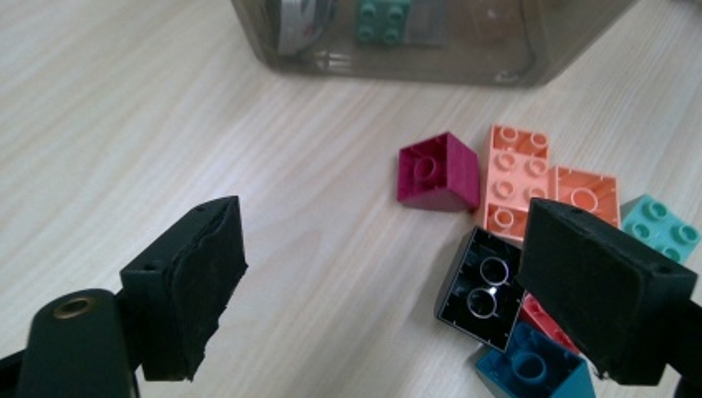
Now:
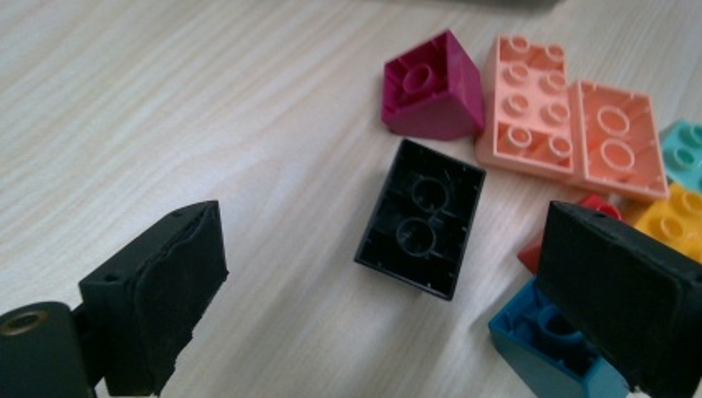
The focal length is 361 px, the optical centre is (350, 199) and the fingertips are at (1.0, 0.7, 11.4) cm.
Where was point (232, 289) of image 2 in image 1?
[288, 334]
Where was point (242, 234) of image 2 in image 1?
[293, 292]
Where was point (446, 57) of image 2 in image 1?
[446, 154]
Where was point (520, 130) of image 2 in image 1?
[505, 213]
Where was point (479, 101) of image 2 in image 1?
[474, 184]
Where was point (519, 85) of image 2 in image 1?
[506, 171]
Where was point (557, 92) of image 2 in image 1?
[538, 175]
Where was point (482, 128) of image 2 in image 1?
[476, 206]
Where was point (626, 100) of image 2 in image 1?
[596, 181]
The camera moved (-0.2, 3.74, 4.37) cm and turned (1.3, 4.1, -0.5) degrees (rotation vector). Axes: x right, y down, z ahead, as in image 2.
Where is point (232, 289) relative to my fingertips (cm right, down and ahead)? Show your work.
Same point in image 1: (288, 334)
Lens distortion: small
Corrected for the turn = (288, 334) rotated by (-1.3, -4.1, 0.5) degrees = (259, 345)
Shift in y = 345 - 289 = 56 px
Pixels from centre = 345 - 199 = 146 px
Depth = (focal length * move down - pixels from centre * move ahead) / shift = (361 * 3.74 - 146 * 4.37) / 56 = (1350.14 - 638.02) / 56 = 712.12 / 56 = 12.7 cm
Right of the camera = (x - centre x) * depth / focal length = (232 - 350) * 12.7 / 361 = -4.2 cm
Down from the camera = (y - centre y) * depth / focal length = (289 - 199) * 12.7 / 361 = 3.2 cm
From the fingertips = (right, down, depth) - fingertips = (-4.2, 3.2, 12.7) - (1.0, 0.7, 11.4) = (-5.2, 2.5, 1.3) cm
Is that point where the fingertips would close? no
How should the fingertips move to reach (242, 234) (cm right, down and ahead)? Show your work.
Same point in image 1: (293, 292)
Lens distortion: small
Corrected for the turn = (293, 292) rotated by (-1.3, -4.1, 0.5) degrees = (265, 302)
Shift in y = 302 - 234 = 68 px
Pixels from centre = 302 - 199 = 103 px
Depth = (focal length * move down - pixels from centre * move ahead) / shift = (361 * 3.74 - 103 * 4.37) / 68 = (1350.14 - 450.11) / 68 = 900.03 / 68 = 13.2 cm
Right of the camera = (x - centre x) * depth / focal length = (242 - 350) * 13.2 / 361 = -3.9 cm
Down from the camera = (y - centre y) * depth / focal length = (234 - 199) * 13.2 / 361 = 1.3 cm
From the fingertips = (right, down, depth) - fingertips = (-3.9, 1.3, 13.2) - (1.0, 0.7, 11.4) = (-4.9, 0.6, 1.8) cm
Is that point where the fingertips would close? no
